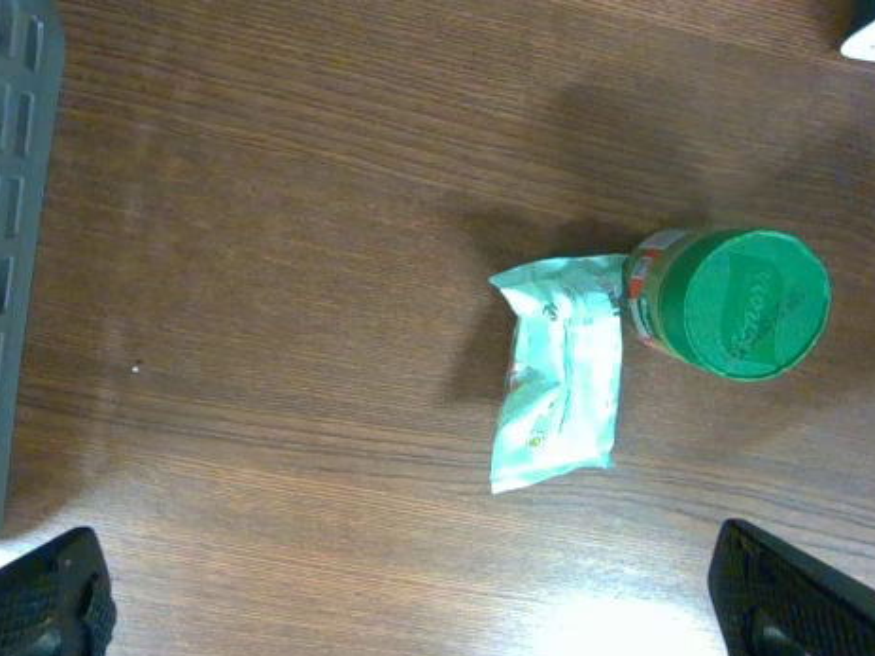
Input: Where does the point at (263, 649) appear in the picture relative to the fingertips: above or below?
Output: Below.
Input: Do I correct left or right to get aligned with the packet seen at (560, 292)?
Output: right
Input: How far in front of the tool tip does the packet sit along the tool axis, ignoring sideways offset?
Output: About 21 cm.
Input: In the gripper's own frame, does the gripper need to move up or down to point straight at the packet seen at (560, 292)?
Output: Down.
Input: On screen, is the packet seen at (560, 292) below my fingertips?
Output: No.
